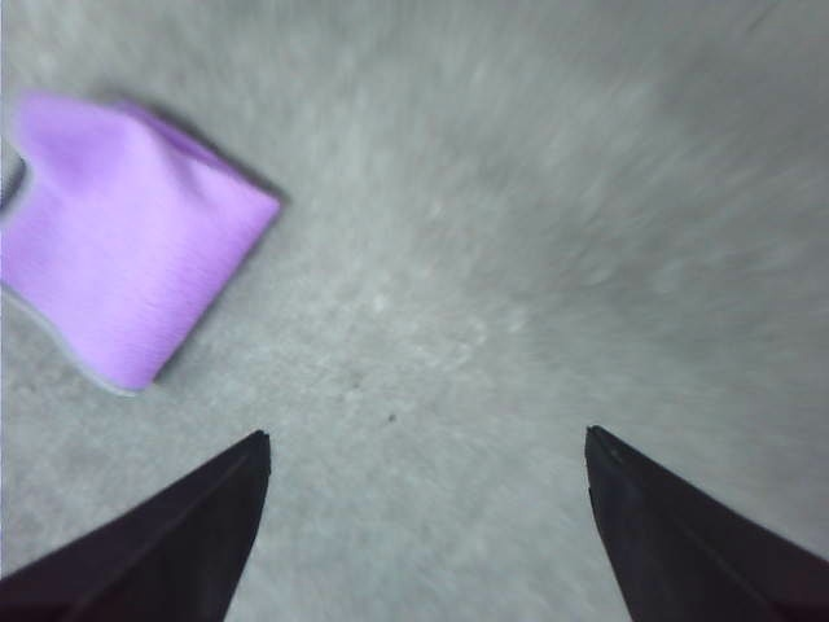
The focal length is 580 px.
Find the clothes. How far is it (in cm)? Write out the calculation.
Pixel: (123, 253)
Opposite edges: (33, 315), (173, 126)
Span in the image = √((173 - 33)² + (315 - 126)²) = 235 px
True span ≈ 12.4 cm
Distance from the camera = focal length · true span / span in the image = 580 · 12.4 / 235 = 30.6 cm
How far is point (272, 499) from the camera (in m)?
0.286
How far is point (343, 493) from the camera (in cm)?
27.9
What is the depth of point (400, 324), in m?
0.281
